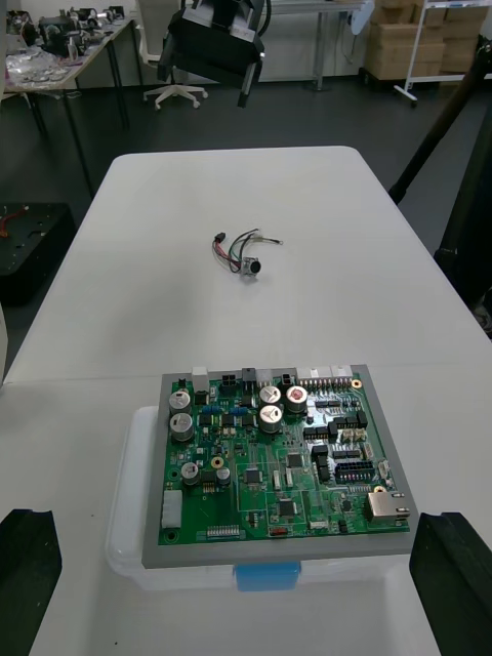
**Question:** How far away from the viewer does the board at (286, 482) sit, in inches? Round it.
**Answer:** 12 inches

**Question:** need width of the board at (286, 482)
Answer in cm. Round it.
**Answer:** 17 centimetres

